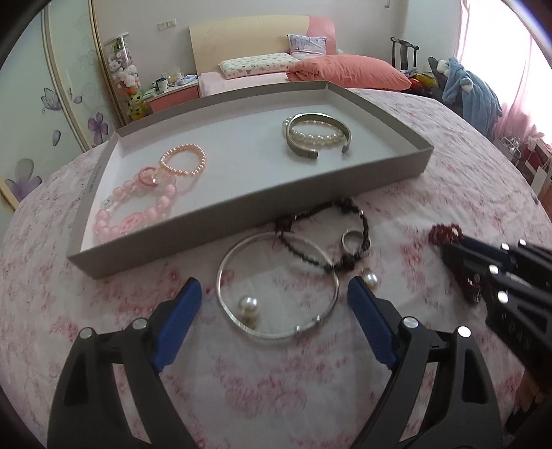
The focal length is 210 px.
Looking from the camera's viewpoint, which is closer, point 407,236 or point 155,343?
point 155,343

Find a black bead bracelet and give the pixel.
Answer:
(321, 242)

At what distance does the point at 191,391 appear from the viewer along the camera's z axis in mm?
82

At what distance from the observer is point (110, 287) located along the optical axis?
0.118 metres

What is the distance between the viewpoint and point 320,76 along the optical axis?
89.9cm

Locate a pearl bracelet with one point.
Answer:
(314,136)

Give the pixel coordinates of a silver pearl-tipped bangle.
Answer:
(276, 287)

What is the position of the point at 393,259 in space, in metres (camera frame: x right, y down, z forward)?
(0.080, 0.023, 0.127)

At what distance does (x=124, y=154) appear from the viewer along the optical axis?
0.222 metres

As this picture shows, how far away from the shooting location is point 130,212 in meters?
0.156

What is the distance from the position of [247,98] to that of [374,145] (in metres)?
0.180

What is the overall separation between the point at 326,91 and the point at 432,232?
261 mm

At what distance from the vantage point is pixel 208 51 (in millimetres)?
1387

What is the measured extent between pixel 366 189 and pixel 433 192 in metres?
0.084

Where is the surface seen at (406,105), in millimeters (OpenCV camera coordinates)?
(264, -241, 316)

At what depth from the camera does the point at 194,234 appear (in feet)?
0.411

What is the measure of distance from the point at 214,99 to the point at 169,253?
0.219m

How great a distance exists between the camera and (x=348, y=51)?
177.0 cm

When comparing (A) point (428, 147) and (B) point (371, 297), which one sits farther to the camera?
(A) point (428, 147)

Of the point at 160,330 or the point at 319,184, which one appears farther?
the point at 319,184
